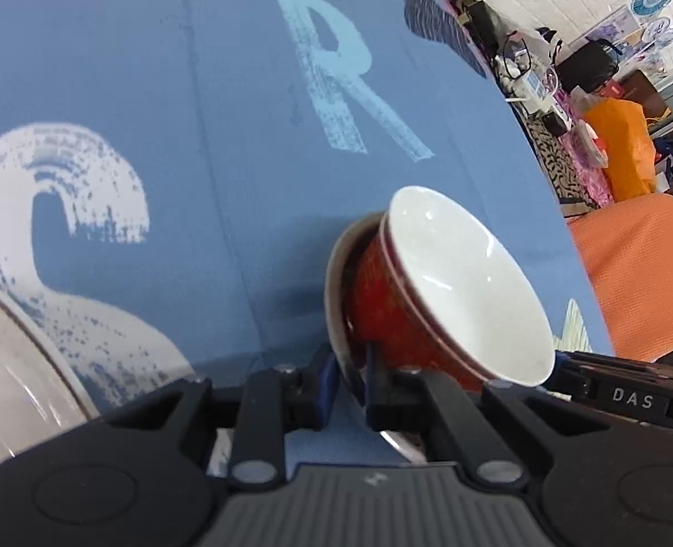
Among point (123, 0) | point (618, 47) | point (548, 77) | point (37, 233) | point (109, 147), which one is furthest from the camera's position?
point (618, 47)

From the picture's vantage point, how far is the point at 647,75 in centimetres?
144.7

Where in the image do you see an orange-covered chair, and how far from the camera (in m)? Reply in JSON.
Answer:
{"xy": [646, 268], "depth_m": 0.745}

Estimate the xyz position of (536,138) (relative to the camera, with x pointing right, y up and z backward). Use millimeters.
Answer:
(421, 284, -780)

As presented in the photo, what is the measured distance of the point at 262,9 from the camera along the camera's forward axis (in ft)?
0.99

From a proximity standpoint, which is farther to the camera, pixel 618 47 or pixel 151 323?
pixel 618 47

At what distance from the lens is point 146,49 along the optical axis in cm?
22.1

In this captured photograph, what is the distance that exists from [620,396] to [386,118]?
0.916ft

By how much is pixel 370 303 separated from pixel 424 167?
0.22 m

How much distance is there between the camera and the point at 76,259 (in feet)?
0.54

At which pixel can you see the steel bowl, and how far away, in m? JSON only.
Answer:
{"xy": [335, 301], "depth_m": 0.158}

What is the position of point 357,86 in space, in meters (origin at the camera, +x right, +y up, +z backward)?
(0.016, 0.159, -0.332)

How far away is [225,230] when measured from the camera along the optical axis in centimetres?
21.5

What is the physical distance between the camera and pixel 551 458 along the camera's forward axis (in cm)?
6.0

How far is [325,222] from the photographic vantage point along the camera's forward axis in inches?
10.09

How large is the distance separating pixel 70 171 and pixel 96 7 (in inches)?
5.38

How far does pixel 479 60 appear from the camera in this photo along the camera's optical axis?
1.789 feet

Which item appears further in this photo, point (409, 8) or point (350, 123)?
point (409, 8)

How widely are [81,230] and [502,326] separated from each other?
0.674 ft
